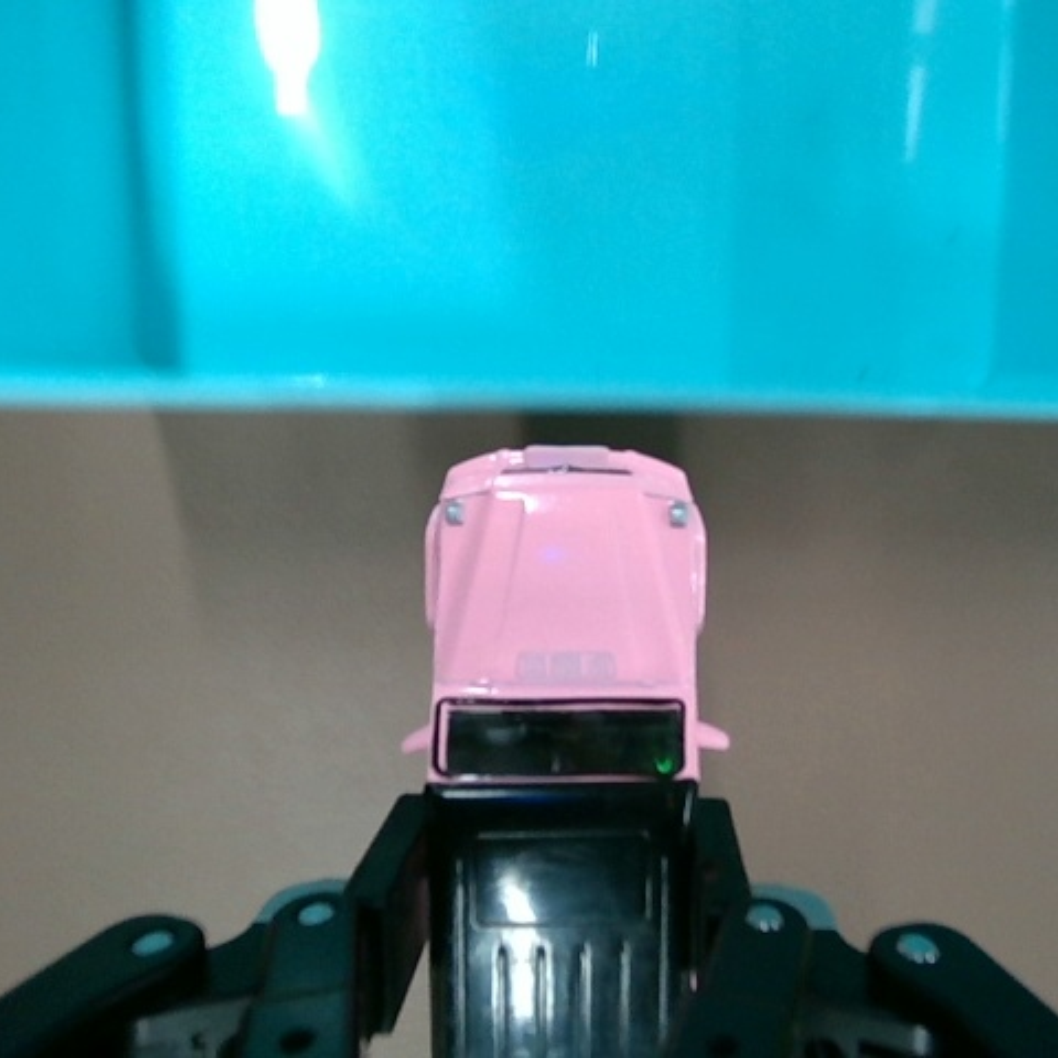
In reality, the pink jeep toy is 5.2 cm wide.
